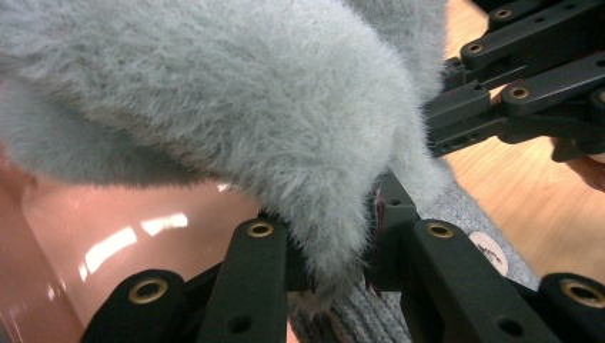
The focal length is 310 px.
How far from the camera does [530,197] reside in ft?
1.172

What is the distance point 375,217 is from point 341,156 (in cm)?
1.8

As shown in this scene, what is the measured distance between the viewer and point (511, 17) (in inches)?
4.77

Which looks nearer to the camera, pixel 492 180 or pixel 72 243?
pixel 72 243

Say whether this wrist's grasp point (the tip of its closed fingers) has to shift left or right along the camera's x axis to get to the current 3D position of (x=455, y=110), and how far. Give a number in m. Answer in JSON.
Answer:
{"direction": "right", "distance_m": 0.044}

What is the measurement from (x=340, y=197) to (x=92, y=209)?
9.03 inches

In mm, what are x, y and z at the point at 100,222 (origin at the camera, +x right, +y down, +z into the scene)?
(-150, 37, 228)

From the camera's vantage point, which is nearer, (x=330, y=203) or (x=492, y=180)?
(x=330, y=203)

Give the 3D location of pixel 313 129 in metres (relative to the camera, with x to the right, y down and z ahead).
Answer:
(0.003, -0.010, 0.074)

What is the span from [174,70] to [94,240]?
7.97 inches

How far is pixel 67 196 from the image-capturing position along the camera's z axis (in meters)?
0.231

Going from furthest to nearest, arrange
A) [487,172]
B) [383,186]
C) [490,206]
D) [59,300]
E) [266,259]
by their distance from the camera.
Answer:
[487,172] > [490,206] > [59,300] > [383,186] > [266,259]

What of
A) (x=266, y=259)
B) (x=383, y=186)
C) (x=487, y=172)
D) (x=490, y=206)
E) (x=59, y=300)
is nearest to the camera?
(x=266, y=259)

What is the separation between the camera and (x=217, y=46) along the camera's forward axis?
0.077 metres

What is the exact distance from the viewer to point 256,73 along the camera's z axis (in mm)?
79

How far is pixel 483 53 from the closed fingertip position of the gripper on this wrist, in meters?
0.084

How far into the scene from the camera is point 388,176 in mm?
92

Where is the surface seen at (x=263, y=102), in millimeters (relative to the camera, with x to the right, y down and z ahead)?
(-9, -17, 74)

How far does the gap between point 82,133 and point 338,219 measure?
6.9cm

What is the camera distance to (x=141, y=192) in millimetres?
247

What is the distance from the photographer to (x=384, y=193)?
0.081 meters

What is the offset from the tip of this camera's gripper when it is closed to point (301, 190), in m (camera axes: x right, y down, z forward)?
(-0.010, -0.003, -0.039)

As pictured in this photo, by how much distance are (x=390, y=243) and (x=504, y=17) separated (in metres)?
0.109

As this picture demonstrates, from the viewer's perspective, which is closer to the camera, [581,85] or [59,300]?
[581,85]

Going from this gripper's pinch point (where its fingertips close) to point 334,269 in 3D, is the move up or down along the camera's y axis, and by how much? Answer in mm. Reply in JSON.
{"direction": "down", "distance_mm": 17}

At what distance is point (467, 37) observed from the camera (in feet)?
1.641
